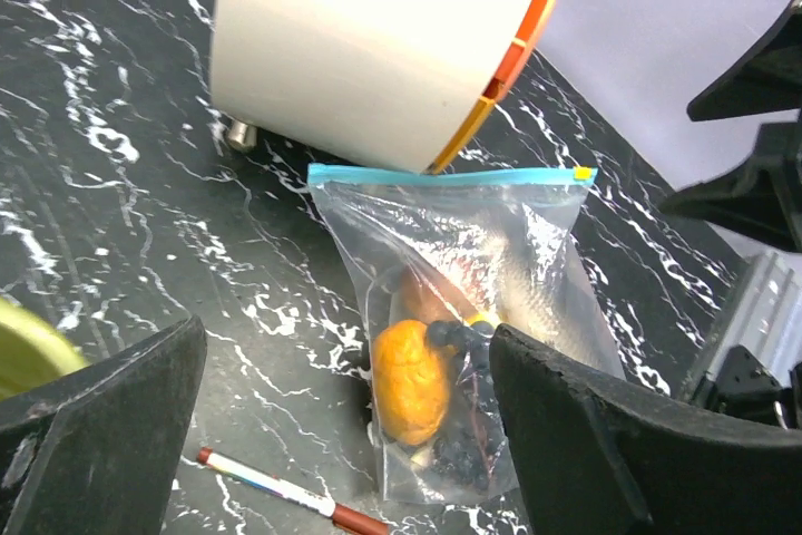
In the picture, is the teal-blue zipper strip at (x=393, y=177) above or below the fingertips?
above
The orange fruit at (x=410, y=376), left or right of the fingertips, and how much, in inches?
right by 1.6
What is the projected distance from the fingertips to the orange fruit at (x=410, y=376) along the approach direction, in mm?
73
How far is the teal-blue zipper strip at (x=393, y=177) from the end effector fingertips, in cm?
24.8
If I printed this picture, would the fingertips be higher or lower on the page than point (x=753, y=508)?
higher
